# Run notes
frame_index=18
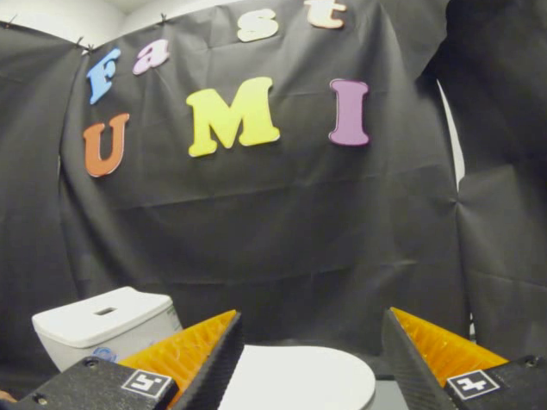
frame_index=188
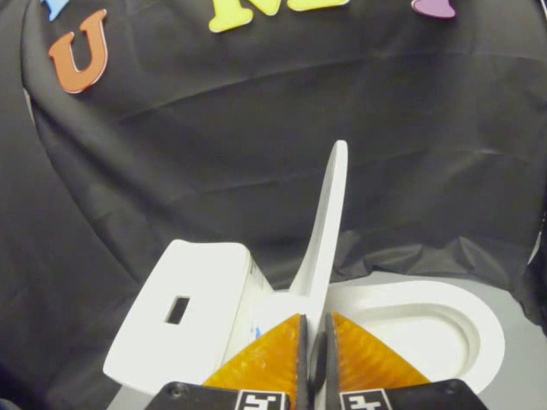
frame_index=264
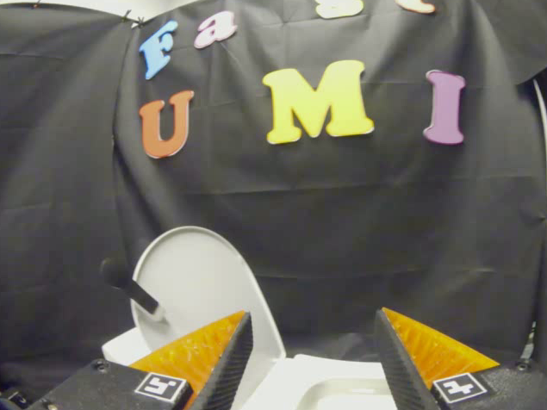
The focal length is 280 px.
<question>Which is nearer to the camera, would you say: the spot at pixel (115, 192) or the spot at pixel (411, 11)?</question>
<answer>spot at pixel (411, 11)</answer>
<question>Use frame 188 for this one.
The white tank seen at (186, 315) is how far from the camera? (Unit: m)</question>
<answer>0.399</answer>
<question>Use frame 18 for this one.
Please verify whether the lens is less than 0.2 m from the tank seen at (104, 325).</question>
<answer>no</answer>
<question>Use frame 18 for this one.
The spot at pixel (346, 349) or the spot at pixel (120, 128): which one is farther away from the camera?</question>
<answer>spot at pixel (120, 128)</answer>
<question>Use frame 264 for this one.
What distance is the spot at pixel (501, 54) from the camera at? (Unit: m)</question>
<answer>0.587</answer>
